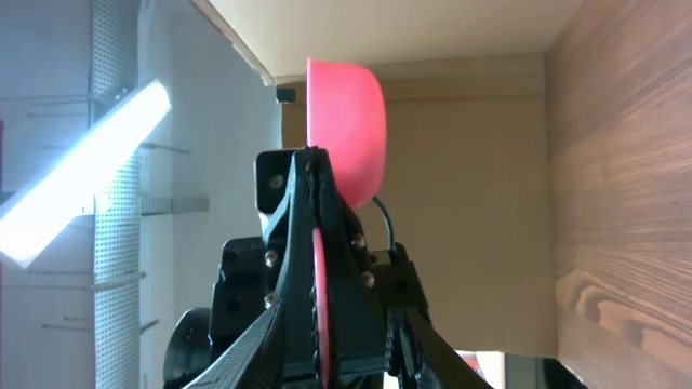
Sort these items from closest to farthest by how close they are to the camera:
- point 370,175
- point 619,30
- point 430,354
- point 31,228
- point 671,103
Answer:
point 430,354, point 370,175, point 671,103, point 619,30, point 31,228

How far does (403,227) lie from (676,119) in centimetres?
60.0

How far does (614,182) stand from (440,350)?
721mm

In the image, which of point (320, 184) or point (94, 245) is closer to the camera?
point (320, 184)

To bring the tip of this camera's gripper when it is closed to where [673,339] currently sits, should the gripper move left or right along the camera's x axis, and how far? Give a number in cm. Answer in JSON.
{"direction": "right", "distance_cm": 46.6}

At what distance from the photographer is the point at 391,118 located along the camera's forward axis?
0.982 meters

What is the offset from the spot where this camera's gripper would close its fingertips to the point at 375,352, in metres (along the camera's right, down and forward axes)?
(0.013, 0.024, 0.034)

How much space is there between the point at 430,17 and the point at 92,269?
2286 millimetres

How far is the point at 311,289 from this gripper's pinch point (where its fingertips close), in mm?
24

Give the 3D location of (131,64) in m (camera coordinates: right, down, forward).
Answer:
(-1.424, -0.879, 2.346)

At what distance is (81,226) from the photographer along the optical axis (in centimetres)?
207.8

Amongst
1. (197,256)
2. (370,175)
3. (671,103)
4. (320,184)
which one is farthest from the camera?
(197,256)

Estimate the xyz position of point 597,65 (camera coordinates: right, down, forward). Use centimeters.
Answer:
(48.8, -24.7, 66.3)

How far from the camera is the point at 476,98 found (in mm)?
939

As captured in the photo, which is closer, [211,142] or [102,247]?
[102,247]

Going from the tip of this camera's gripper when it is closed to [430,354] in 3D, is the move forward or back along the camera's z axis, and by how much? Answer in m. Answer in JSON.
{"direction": "back", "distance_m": 0.029}

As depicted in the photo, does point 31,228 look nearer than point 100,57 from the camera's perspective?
Yes

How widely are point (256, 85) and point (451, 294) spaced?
225.9cm

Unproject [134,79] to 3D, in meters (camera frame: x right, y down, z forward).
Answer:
(-1.417, -0.785, 2.373)

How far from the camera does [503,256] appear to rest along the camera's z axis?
915mm

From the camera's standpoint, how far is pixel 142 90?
2.086 meters

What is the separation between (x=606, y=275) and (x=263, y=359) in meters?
0.783

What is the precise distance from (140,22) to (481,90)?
2.515 meters

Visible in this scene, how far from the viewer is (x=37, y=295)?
6.989ft

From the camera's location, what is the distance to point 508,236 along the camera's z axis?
0.913 m

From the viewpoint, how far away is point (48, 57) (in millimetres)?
2107

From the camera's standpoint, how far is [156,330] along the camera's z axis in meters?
2.517
